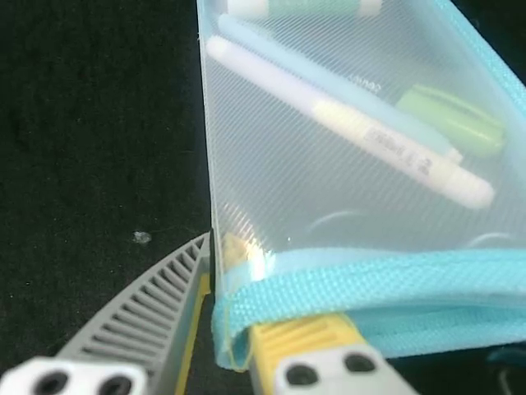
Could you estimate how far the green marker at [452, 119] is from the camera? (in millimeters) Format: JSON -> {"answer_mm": 184}
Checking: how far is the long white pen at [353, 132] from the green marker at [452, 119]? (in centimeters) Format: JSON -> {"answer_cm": 5.0}
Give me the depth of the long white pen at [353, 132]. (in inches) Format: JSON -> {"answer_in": 7.1}
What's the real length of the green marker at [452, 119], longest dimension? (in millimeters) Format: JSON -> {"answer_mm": 54}
